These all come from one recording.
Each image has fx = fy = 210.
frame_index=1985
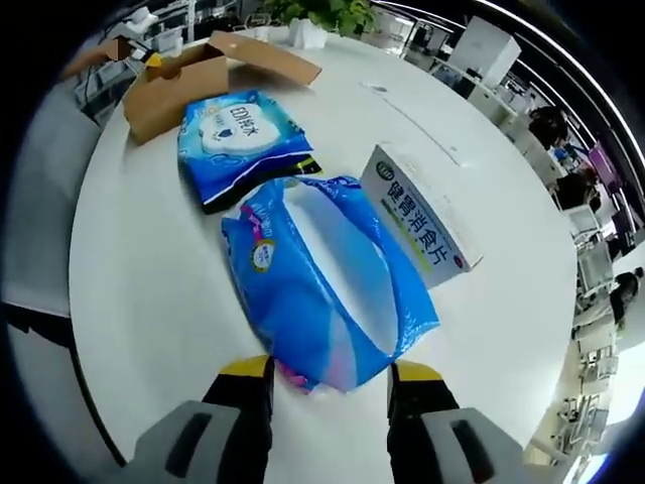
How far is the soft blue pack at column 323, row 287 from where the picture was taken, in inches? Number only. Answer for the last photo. 3.7
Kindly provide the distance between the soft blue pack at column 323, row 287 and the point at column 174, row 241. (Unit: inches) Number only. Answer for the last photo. 5.6
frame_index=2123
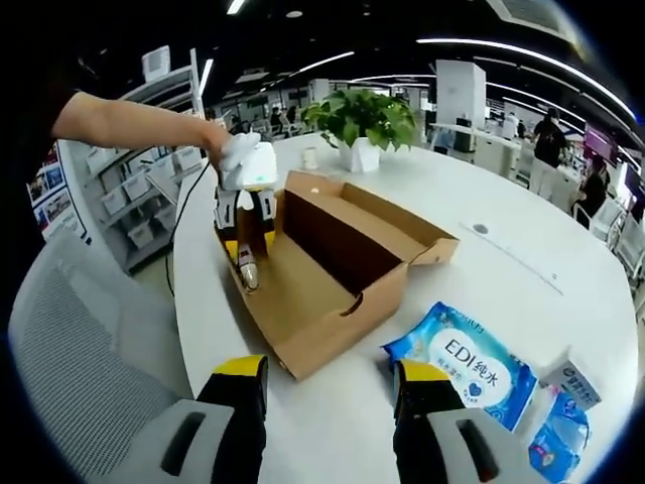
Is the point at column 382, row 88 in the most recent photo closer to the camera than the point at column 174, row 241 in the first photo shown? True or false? false
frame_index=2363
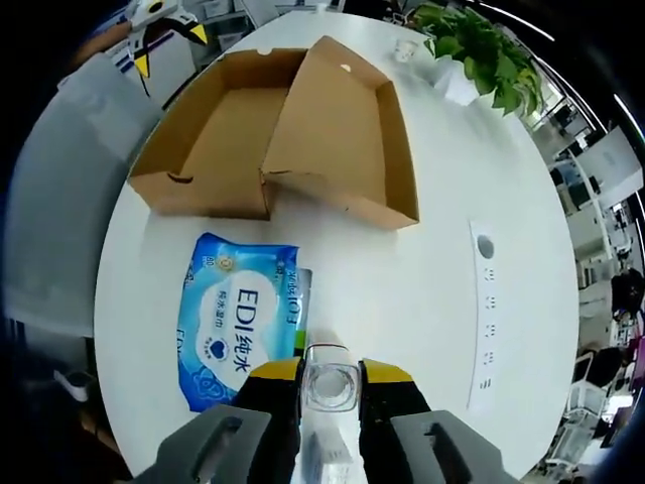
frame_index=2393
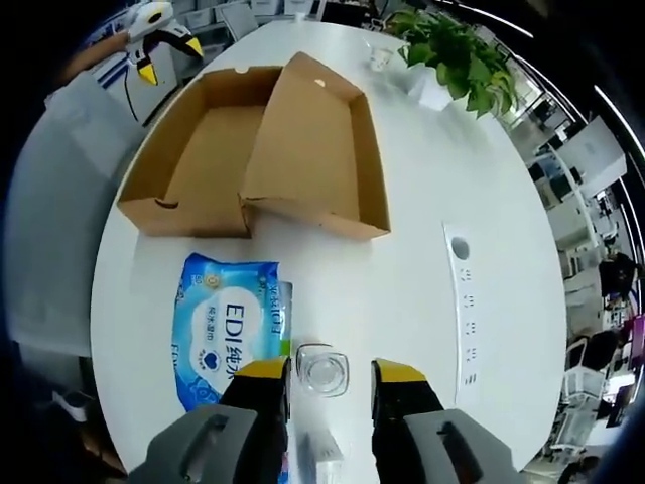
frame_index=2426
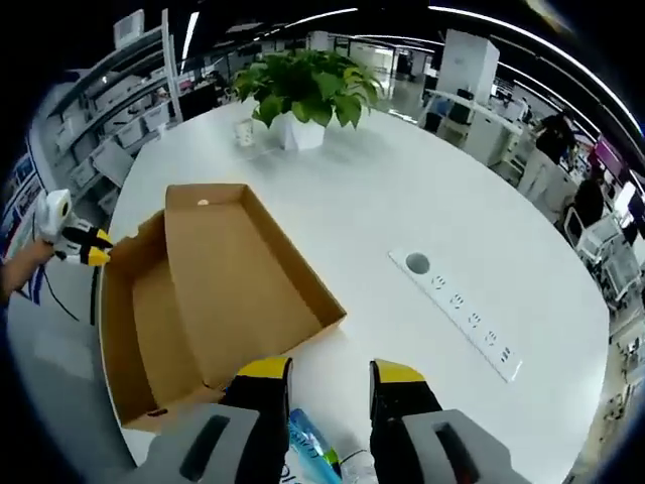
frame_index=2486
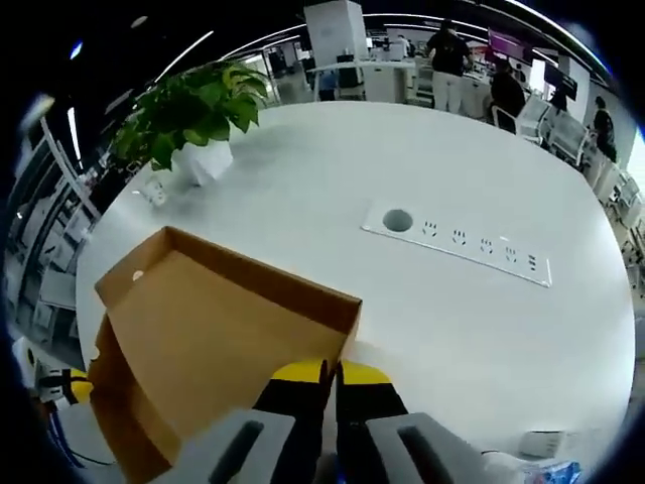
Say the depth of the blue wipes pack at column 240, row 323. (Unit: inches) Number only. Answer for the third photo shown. 6.5
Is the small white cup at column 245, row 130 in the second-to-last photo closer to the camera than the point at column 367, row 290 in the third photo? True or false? false
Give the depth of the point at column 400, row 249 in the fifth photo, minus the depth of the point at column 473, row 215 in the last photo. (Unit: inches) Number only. 2.9
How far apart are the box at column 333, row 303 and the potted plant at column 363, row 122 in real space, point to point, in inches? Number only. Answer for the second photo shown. 21.1
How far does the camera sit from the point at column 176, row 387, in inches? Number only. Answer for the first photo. 4.1
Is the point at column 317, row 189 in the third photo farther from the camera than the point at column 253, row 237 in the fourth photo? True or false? false
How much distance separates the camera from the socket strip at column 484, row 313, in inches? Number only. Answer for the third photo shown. 9.5
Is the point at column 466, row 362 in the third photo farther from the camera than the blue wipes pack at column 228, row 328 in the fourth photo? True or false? true
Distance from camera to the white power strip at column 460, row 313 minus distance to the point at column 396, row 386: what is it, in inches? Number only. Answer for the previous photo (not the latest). 7.6
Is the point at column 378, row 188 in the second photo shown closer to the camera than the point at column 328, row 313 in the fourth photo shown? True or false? false
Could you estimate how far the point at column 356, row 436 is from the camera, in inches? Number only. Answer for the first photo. 4.6
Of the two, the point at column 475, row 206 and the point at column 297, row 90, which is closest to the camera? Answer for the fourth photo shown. point at column 297, row 90
